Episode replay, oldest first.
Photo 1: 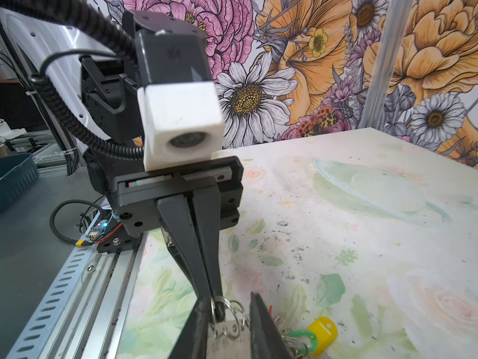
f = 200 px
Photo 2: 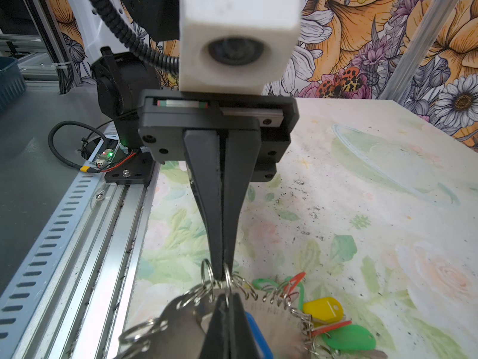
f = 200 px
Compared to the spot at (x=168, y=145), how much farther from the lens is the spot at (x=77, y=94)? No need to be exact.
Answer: The spot at (x=77, y=94) is more remote from the camera than the spot at (x=168, y=145) by 16 inches.
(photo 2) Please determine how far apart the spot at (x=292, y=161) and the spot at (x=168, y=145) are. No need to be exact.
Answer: The vector from the spot at (x=292, y=161) to the spot at (x=168, y=145) has a length of 12 inches.
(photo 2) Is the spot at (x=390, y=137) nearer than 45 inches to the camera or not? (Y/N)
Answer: Y.
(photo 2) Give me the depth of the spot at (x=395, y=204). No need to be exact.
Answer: The image puts the spot at (x=395, y=204) at a depth of 14 inches.
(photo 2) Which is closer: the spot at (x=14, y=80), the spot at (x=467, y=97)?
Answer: In the depth comparison of the spot at (x=14, y=80) and the spot at (x=467, y=97), the closer one is the spot at (x=14, y=80).
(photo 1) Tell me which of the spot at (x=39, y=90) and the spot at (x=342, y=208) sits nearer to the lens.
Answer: Comparing the spot at (x=39, y=90) and the spot at (x=342, y=208), the smaller distance from the camera belongs to the spot at (x=39, y=90).
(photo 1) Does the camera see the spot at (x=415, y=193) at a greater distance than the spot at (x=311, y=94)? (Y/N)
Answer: N.
